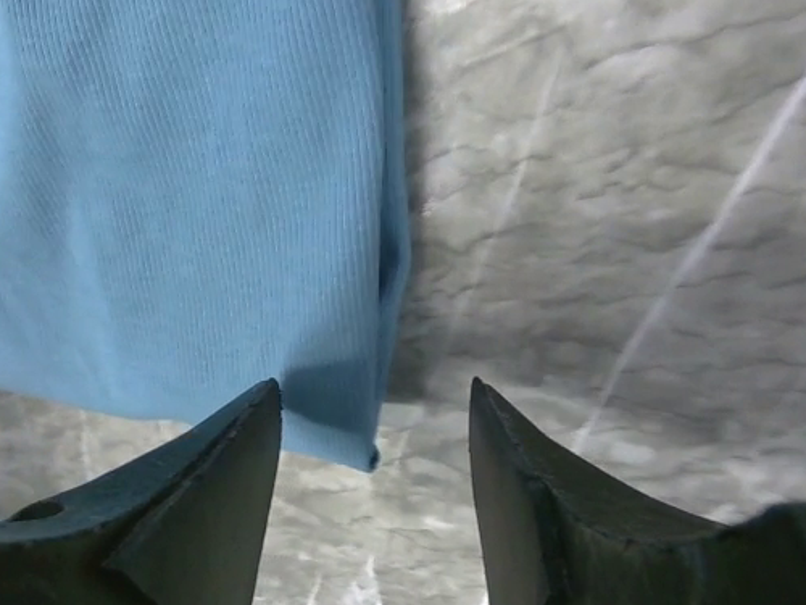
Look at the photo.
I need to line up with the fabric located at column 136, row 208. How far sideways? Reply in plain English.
In the left-right direction, the fabric is displaced from the claw by 60 mm left.
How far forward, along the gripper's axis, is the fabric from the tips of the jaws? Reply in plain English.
In the gripper's forward direction, the gap from the tips to the fabric measures 41 mm.
